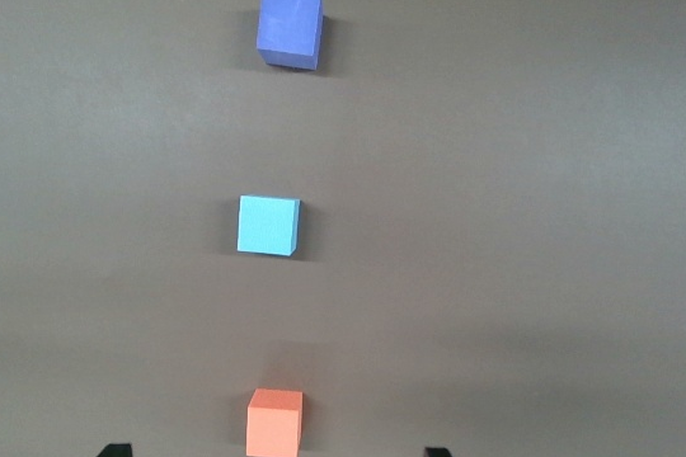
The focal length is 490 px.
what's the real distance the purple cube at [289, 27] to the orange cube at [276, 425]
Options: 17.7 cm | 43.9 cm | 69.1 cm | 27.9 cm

43.9 cm

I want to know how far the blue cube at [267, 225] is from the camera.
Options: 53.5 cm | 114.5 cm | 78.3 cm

53.5 cm

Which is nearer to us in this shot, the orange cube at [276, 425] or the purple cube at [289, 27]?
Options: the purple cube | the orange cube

the purple cube

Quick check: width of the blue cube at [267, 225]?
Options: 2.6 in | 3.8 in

2.6 in

